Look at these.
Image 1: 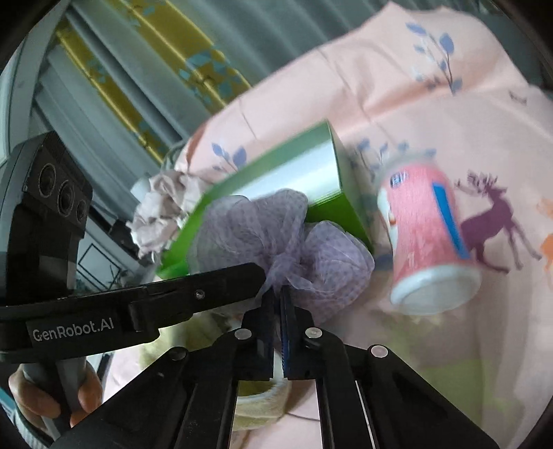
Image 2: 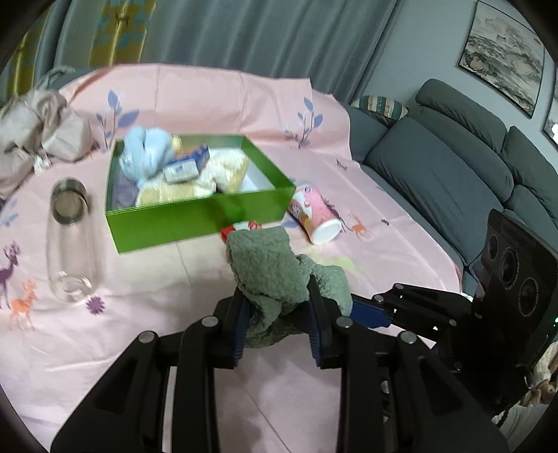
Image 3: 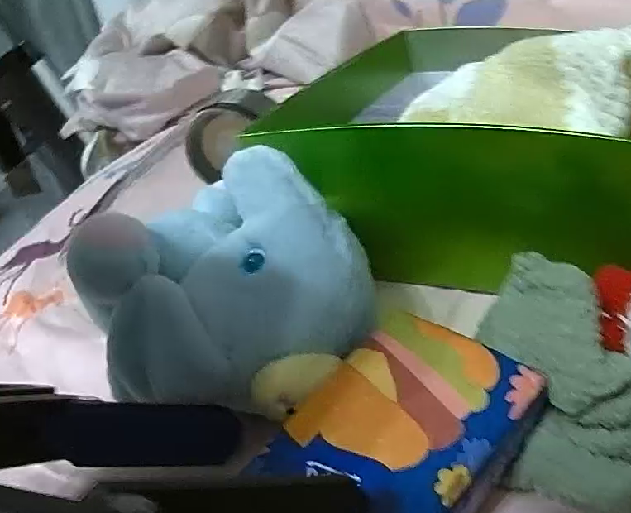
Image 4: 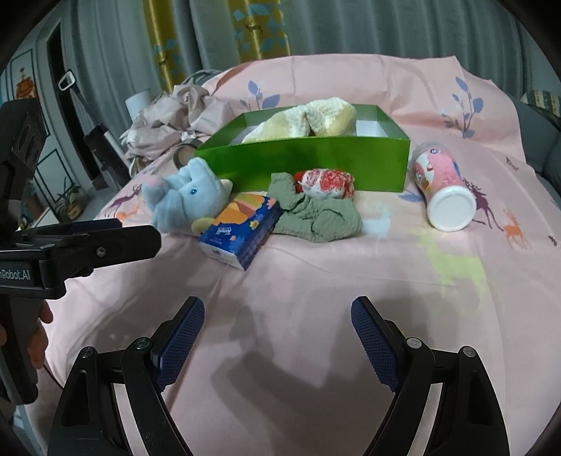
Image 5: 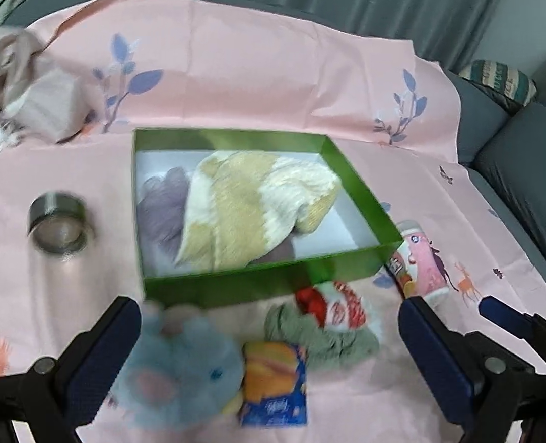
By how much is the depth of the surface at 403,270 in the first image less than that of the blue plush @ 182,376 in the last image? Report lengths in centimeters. 8.0 cm
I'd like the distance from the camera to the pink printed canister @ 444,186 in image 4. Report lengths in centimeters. around 15.4 cm
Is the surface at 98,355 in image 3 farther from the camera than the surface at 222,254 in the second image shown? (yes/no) no
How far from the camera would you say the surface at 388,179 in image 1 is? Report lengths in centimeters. around 12.9 cm
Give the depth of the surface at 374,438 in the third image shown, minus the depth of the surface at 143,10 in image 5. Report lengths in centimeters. -26.8 cm
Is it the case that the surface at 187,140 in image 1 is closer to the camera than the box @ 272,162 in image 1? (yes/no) no
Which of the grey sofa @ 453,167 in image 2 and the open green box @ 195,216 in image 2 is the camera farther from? the grey sofa
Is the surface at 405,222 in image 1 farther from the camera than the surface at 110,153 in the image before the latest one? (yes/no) no
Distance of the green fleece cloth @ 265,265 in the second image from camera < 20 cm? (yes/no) yes
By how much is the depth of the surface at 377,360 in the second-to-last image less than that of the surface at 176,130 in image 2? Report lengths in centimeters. 38.7 cm
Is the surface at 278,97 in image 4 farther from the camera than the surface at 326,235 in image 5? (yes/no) yes
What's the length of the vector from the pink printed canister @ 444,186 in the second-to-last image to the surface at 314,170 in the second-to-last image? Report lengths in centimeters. around 12.8 cm
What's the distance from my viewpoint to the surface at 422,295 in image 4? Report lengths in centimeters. around 13.6 cm
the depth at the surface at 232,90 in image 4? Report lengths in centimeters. around 49.7 cm
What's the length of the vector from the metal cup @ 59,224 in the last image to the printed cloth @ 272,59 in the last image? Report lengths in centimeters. around 42.8 cm
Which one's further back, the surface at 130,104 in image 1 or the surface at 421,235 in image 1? the surface at 130,104 in image 1
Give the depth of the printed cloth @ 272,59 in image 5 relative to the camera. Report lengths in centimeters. around 48.6 cm
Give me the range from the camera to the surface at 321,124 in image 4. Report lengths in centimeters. around 24.8 cm
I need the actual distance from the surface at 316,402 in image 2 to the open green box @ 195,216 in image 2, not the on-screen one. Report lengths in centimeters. around 25.2 cm
